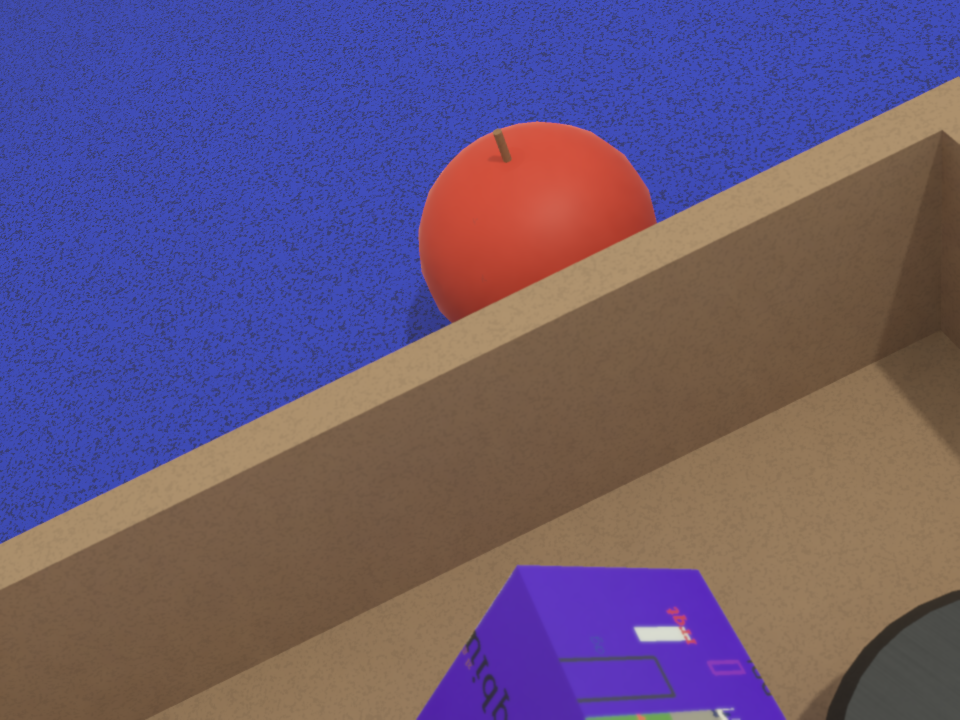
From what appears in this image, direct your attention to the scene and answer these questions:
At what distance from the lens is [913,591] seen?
266mm

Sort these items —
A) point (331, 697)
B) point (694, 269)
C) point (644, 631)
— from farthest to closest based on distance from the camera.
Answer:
1. point (331, 697)
2. point (694, 269)
3. point (644, 631)

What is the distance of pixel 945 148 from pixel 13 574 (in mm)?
236

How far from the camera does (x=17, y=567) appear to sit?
0.846 ft

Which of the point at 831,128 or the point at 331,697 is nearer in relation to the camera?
the point at 331,697

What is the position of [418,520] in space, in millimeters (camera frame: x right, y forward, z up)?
(-16, 289, -41)

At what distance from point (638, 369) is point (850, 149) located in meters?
0.072

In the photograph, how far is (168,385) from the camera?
1.295 feet

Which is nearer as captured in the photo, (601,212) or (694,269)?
(694,269)

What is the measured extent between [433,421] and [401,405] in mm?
11

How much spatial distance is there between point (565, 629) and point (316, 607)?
130mm

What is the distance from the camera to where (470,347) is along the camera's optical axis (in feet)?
0.848

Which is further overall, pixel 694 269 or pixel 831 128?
pixel 831 128

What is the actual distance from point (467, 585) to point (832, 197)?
0.451 ft

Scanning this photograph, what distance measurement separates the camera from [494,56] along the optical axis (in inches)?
18.17

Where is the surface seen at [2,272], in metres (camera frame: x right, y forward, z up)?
(-0.200, 0.470, 0.037)

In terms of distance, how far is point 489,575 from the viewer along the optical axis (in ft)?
0.996

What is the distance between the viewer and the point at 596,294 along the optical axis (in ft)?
0.844

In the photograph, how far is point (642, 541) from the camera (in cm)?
29.6

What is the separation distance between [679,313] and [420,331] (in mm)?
125

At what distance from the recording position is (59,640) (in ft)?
0.897

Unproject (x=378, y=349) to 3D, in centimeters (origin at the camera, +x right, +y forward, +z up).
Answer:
(-3.4, 37.5, 0.4)

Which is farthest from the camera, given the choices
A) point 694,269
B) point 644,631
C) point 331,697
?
point 331,697
